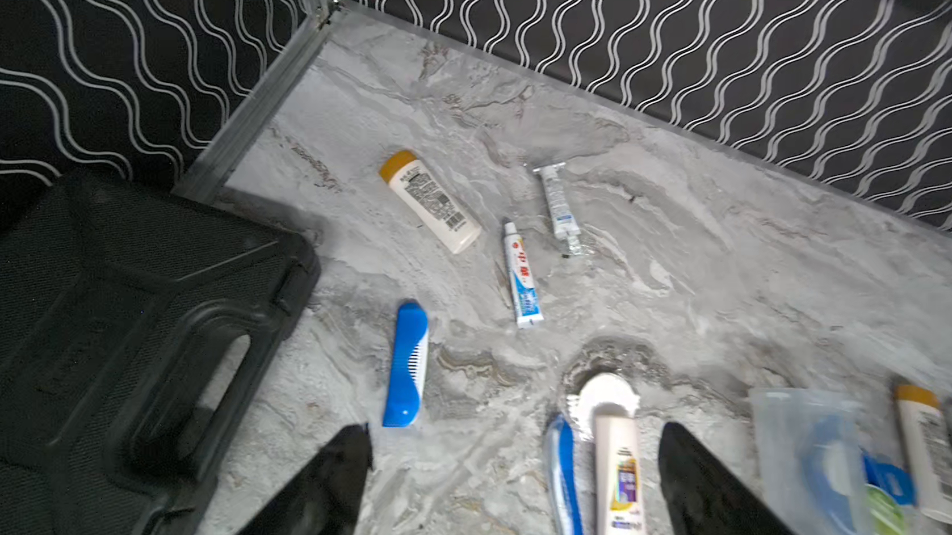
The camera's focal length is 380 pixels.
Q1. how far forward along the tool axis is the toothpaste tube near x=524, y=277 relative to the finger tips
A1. In the gripper's forward direction, the gap from the tips to the toothpaste tube near x=524, y=277 measures 26.9 centimeters.

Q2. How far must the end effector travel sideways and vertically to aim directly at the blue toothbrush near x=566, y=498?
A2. For a straight-on approach to the blue toothbrush near x=566, y=498, shift the end effector 4.4 centimeters to the right and 24.2 centimeters down.

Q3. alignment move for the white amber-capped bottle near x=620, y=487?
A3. The sideways and vertical offset from the gripper's axis to the white amber-capped bottle near x=620, y=487 is 8.9 centimeters to the right and 23.4 centimeters down.

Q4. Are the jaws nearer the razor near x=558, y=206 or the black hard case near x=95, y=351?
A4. Of the razor near x=558, y=206 and the black hard case near x=95, y=351, the one closer to the gripper's fingertips is the black hard case.

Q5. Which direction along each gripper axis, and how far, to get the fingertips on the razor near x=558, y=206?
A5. Measured from the fingertips in the gripper's own frame, the razor near x=558, y=206 lies 5.0 centimeters to the right, 8.1 centimeters down and 33.4 centimeters forward.

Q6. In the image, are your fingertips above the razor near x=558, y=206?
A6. No.

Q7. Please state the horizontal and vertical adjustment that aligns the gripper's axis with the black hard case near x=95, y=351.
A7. The alignment correction needed for the black hard case near x=95, y=351 in the end effector's frame is 26.3 centimeters to the left and 8.3 centimeters down.

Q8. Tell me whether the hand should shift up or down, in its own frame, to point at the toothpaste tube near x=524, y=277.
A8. For pointing at the toothpaste tube near x=524, y=277, the required vertical shift in the gripper's frame is down.

